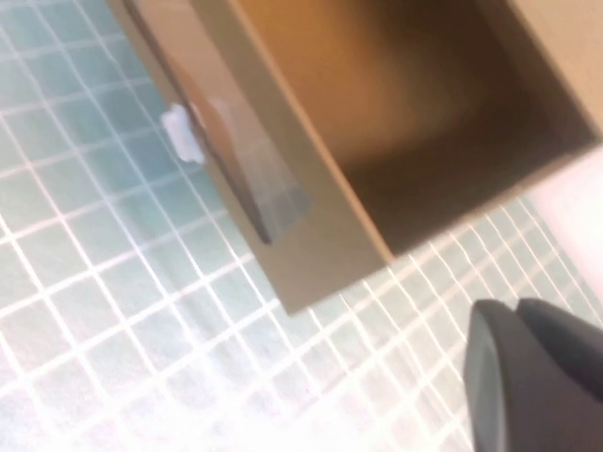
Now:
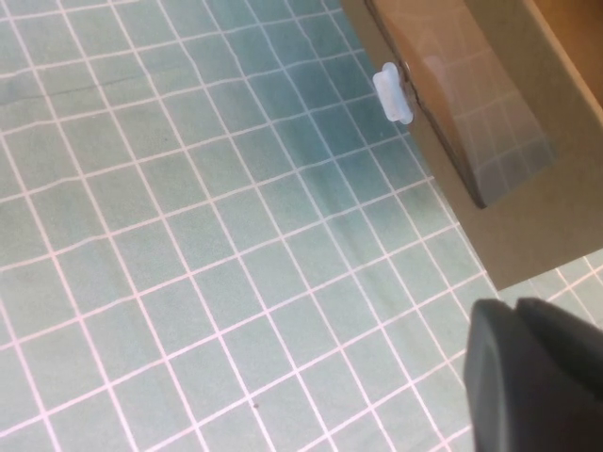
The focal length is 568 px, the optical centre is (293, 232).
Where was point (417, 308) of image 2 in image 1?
[237, 330]
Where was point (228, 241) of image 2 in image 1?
[31, 280]
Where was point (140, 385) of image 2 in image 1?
out of view
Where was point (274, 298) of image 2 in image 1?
[86, 335]
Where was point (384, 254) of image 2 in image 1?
[202, 279]
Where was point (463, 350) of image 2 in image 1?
[281, 363]
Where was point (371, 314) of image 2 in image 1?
[190, 342]
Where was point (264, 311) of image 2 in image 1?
[74, 349]
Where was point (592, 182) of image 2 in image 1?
[339, 229]
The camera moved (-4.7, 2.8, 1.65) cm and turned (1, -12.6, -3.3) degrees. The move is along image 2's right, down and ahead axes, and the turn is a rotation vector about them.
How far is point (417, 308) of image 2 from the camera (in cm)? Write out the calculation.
Same point in image 1: (237, 330)
Lens distortion: small
Without the rotation = (237, 330) rotated by (-1, 12.6, 3.3) degrees = (356, 341)
Parallax in x = 356 - 417 = -61 px
Pixels from centre = 356 - 293 = 63 px
Depth = (focal length · move right - pixels from centre · move ahead) / parallax = (568 · (-4.7) - 63 · 1.65) / (-61) = (-2669.6 - 103.95) / (-61) = -2773.55 / (-61) = 45.5 cm
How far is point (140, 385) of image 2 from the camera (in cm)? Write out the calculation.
Same point in image 1: out of view, so can't triangulate
Depth by eye ≈ 37.1 cm
